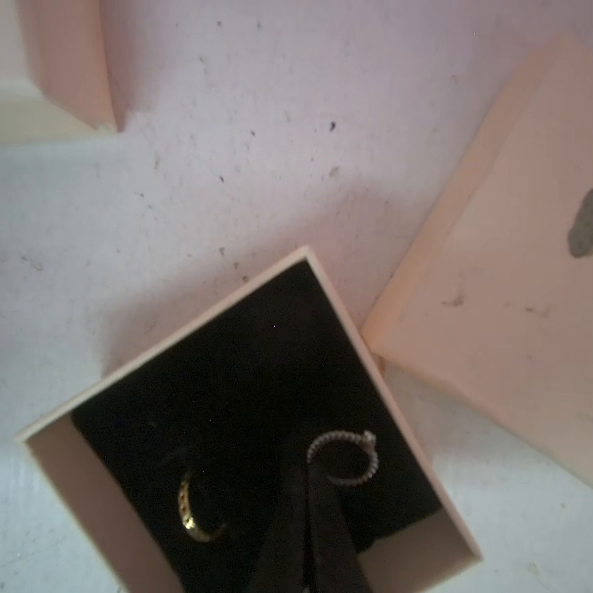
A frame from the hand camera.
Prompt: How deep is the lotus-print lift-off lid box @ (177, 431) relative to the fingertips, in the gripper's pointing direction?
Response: 1.0 cm.

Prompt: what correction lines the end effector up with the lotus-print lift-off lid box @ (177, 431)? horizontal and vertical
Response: Left 4.0 cm and up 0.8 cm.

